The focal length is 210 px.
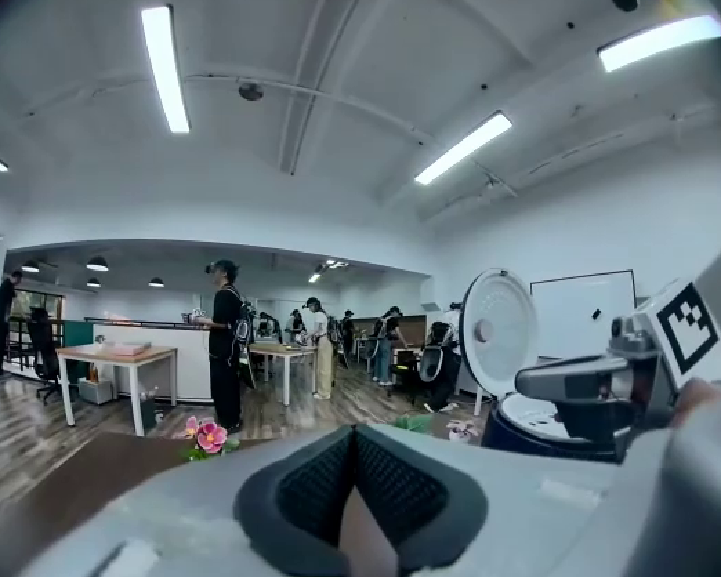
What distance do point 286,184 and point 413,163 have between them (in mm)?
1793

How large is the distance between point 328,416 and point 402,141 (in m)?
3.482

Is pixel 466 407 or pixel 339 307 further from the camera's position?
pixel 339 307

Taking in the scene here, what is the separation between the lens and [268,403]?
2.264 meters

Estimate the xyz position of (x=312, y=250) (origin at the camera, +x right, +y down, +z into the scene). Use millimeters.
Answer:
(-655, -538, 2870)

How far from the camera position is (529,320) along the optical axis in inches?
16.77

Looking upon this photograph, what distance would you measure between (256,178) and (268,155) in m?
0.395

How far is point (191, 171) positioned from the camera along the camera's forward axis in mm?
2237

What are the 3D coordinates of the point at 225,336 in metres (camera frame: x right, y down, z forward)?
(-1.153, 0.381, 1.548)

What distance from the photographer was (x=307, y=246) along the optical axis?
2.842 meters

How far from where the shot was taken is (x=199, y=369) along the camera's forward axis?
1960mm

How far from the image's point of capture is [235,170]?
2.515 metres

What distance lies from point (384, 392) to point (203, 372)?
2.680 meters

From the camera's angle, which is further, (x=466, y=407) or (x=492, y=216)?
(x=492, y=216)

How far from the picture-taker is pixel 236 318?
1.631m

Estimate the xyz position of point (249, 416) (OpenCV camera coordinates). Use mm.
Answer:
(-1225, 1379, 1837)

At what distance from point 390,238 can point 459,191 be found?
4.336 ft

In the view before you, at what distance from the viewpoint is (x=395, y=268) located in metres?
3.473

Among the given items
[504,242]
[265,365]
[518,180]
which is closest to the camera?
[518,180]

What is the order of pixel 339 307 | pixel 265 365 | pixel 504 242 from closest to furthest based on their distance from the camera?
pixel 504 242, pixel 265 365, pixel 339 307

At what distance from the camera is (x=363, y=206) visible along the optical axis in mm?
3361

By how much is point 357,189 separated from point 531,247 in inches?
106.35
